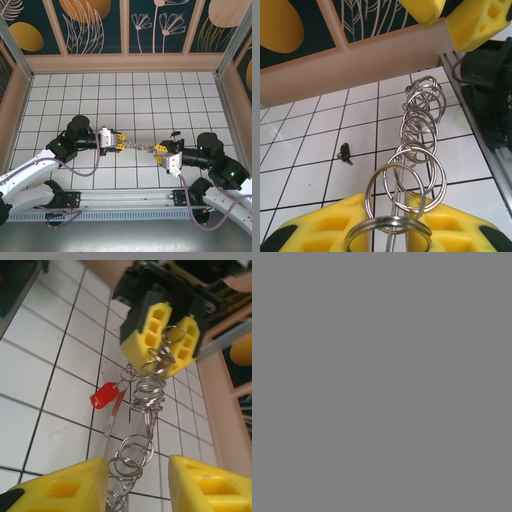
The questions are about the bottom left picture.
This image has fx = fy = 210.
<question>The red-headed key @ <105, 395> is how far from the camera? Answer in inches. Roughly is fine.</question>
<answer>18 in</answer>
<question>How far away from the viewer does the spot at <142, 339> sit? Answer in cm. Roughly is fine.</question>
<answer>18 cm</answer>
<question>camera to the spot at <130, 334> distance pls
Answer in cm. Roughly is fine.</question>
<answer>18 cm</answer>
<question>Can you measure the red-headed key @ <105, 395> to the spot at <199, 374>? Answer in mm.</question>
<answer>644 mm</answer>
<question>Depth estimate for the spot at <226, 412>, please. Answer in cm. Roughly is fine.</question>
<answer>79 cm</answer>
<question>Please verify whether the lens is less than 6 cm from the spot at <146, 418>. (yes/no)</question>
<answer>No</answer>
